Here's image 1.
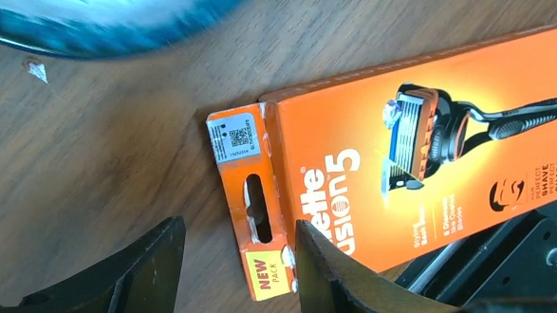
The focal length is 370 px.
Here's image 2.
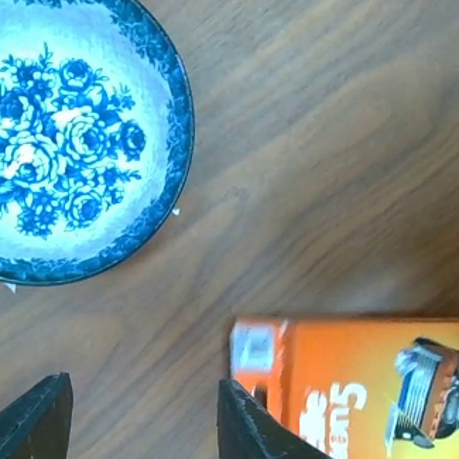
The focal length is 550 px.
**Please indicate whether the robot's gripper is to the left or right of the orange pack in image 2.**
Left

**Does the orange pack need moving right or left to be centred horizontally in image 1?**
Left

